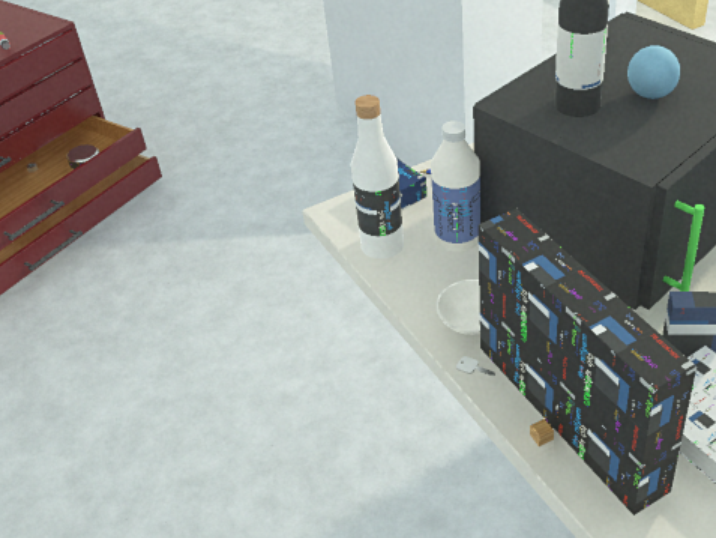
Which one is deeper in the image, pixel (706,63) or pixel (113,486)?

Pixel (113,486)

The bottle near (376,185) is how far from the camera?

~119cm

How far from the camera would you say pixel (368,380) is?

~211cm

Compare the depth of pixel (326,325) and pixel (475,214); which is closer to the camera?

Pixel (475,214)

